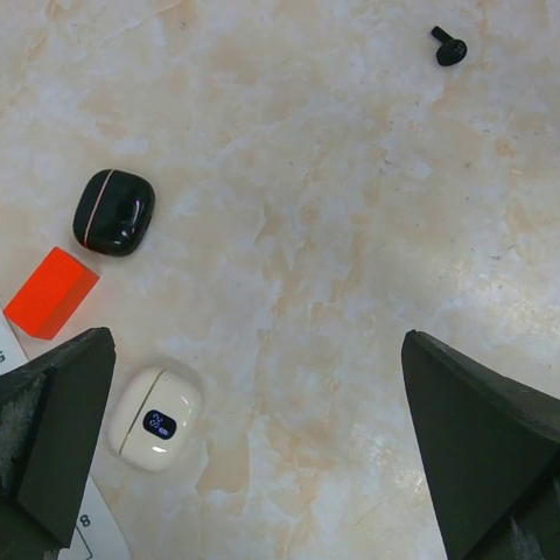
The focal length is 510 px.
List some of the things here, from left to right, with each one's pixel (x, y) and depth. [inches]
orange block: [54, 292], 11.5 in
black earbud case: [113, 214], 12.0 in
white earbud case: [158, 413], 10.9 in
black earbud: [452, 50], 12.8 in

